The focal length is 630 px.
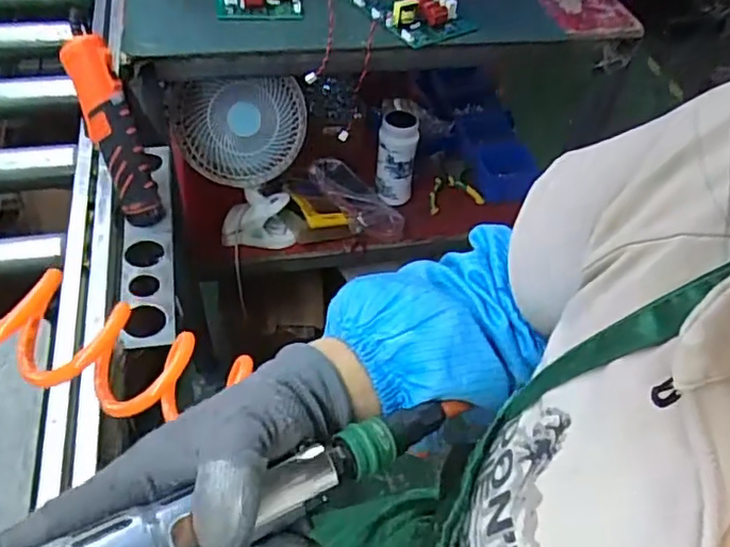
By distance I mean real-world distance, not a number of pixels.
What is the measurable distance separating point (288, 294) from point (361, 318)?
85.5 centimetres

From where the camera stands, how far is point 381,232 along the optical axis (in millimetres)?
1143

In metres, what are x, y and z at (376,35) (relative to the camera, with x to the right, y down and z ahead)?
(0.015, -0.316, 0.831)

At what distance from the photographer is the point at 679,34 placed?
2429 millimetres

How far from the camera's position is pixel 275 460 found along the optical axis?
27.6 cm

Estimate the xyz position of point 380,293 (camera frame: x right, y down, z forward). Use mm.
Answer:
(9, 11, 363)

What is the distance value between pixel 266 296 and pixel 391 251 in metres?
0.251

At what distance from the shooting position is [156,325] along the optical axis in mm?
583

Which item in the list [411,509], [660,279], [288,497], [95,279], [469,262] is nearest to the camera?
[660,279]

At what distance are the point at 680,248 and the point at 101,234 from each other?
544 millimetres

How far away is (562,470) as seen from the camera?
23.9cm

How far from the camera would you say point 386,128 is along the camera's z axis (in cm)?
110.7

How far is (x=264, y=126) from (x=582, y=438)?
0.821 meters

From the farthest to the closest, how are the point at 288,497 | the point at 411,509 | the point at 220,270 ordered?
the point at 220,270 → the point at 411,509 → the point at 288,497

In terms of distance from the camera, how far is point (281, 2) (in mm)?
860

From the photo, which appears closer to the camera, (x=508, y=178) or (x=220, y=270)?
(x=220, y=270)

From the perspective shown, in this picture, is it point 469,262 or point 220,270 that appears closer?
point 469,262

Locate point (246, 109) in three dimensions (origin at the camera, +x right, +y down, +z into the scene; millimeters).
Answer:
(-176, -243, 925)

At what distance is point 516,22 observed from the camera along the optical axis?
89.7cm

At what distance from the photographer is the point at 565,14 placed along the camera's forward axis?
96.1 cm

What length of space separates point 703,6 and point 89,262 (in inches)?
101.72

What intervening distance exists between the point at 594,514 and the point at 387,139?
95.4 cm

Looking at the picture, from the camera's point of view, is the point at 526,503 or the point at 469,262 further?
the point at 469,262
